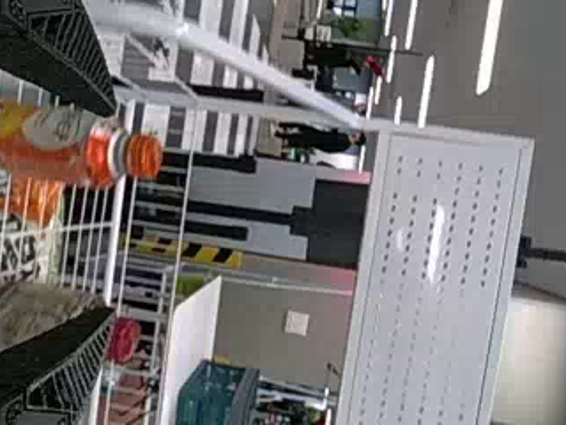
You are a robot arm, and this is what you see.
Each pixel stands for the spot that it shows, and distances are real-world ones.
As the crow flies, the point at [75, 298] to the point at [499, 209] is 49cm.
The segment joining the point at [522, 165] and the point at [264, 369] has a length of 202cm.
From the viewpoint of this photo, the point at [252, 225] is 225cm away.
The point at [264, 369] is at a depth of 222cm.
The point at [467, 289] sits 50cm from the camera.
